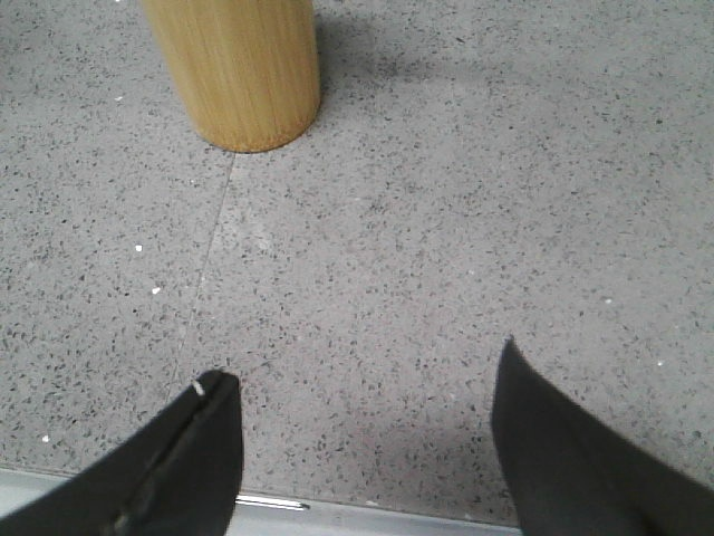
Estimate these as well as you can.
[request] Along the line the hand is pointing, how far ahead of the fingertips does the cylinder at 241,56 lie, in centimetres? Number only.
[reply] 17.6
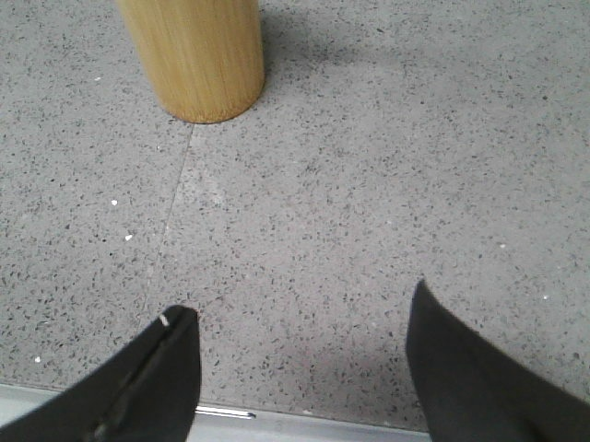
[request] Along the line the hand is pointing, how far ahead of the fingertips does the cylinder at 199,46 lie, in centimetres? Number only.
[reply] 17.7
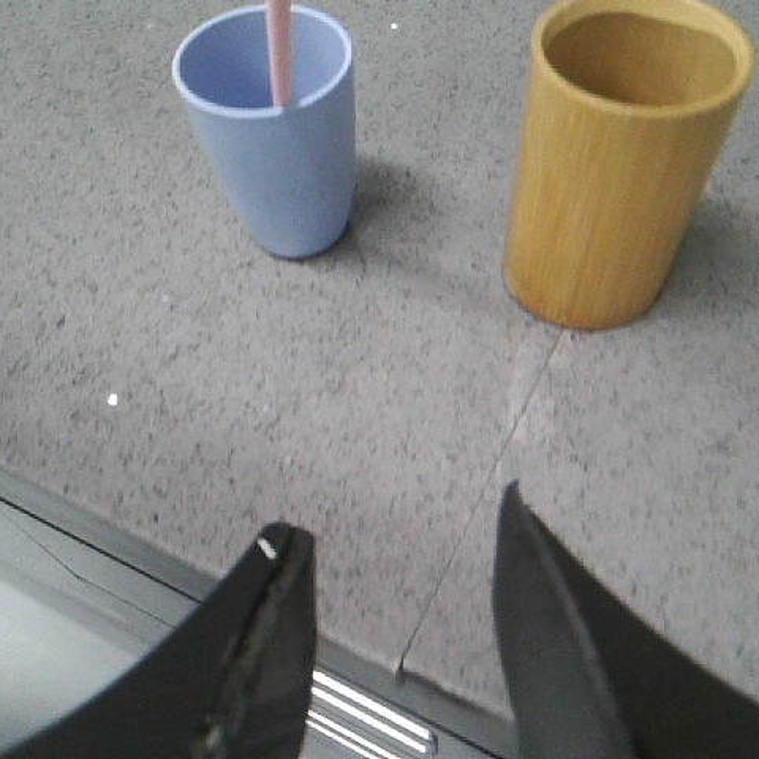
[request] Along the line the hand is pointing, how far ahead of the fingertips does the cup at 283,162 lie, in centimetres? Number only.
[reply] 25.2
